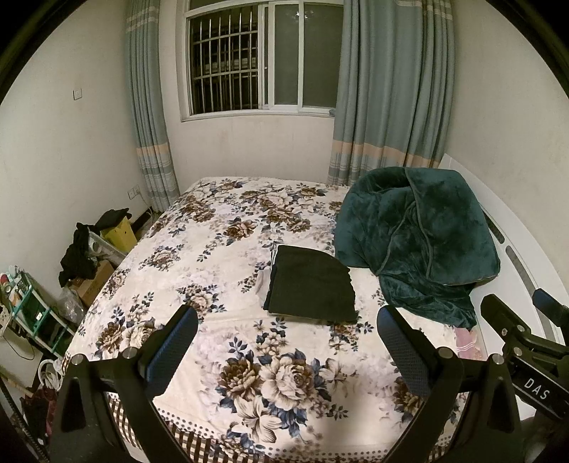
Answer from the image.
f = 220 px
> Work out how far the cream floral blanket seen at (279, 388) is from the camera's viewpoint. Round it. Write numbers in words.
fifty-four centimetres
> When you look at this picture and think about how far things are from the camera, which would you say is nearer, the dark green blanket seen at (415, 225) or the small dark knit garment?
the small dark knit garment
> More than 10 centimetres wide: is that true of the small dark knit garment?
yes
